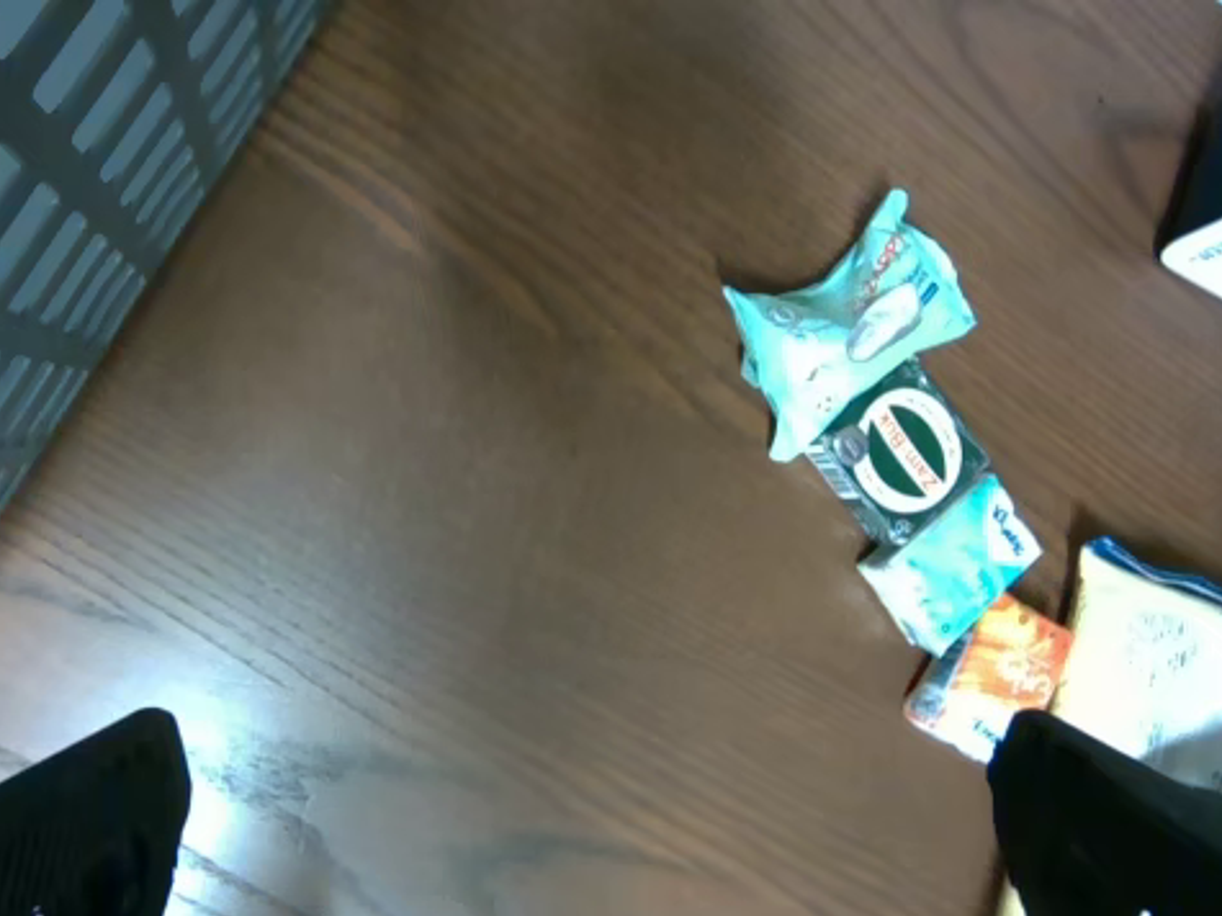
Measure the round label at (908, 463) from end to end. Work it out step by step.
Actual size ≈ 5.6 cm
Edge pixels: (908, 389), (908, 513)
Size in the image = 513 − 389 = 124 px
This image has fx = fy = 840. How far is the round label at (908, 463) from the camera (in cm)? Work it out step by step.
Distance from the camera = focal length × actual size ÷ size in the image = 840 × 5.6 ÷ 124 = 37.9 cm
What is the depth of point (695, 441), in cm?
37.7
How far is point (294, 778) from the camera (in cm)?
33.7
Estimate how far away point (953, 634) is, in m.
0.380
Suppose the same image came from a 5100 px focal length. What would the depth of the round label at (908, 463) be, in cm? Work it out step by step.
Distance from the camera = focal length × actual size ÷ size in the image = 5100 × 5.6 ÷ 124 = 230.3 cm
